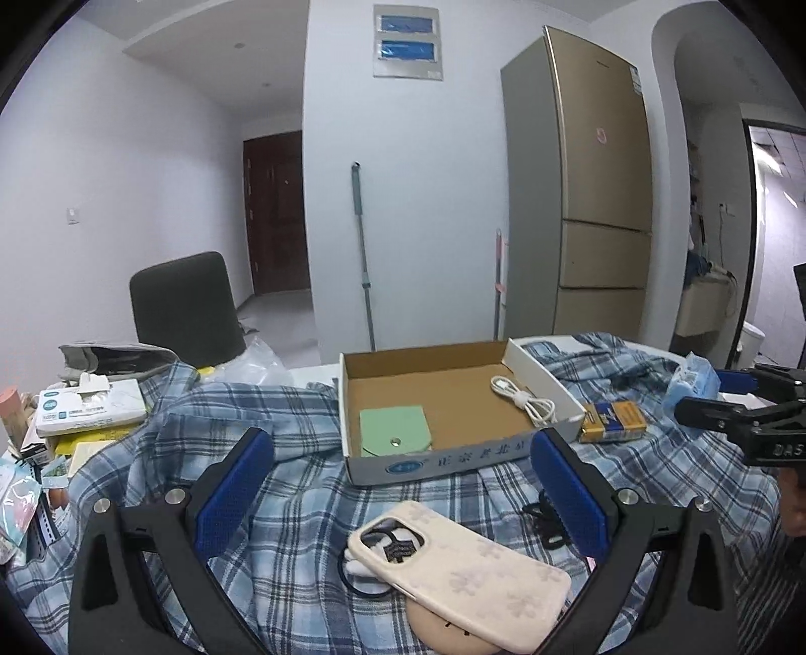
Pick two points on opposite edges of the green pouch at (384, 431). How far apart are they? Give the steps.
Real span: about 7.1 cm
Endpoints: (360, 434), (428, 428)
Span in pixels = sqrt((428 - 360)^2 + (434 - 428)^2) = 68 px
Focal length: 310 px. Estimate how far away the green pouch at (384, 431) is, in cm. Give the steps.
Depth = focal length * real span / span in pixels = 310 * 7.1 / 68 = 32.4 cm
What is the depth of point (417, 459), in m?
0.242
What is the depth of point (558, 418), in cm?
31.5
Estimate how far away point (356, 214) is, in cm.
125.8
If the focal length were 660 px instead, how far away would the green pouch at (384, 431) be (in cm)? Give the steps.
Depth = focal length * real span / span in pixels = 660 * 7.1 / 68 = 68.9 cm
